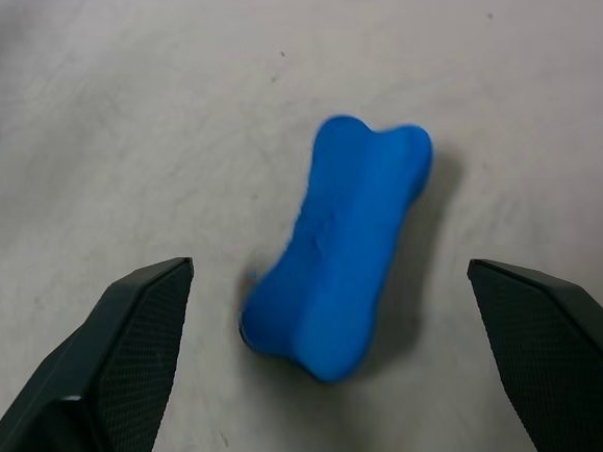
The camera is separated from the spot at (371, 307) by 98 millimetres.
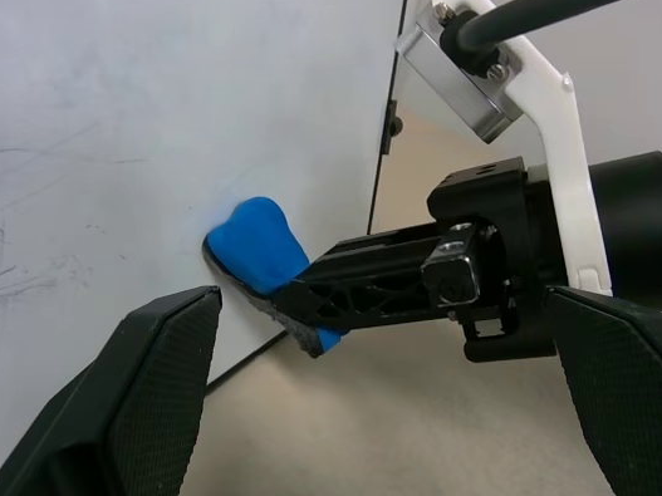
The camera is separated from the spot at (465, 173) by 157 millimetres.
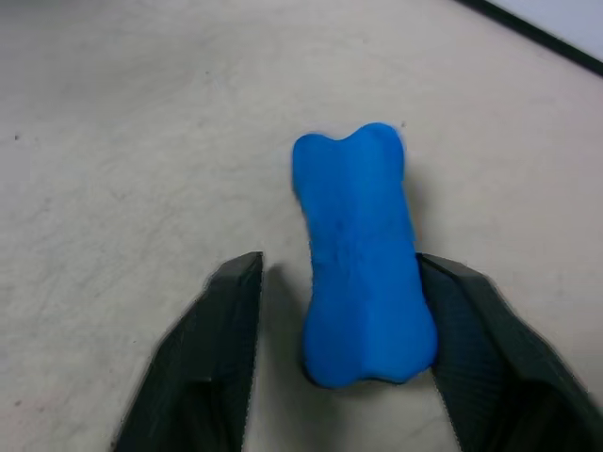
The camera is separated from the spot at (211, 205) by 123 millimetres.
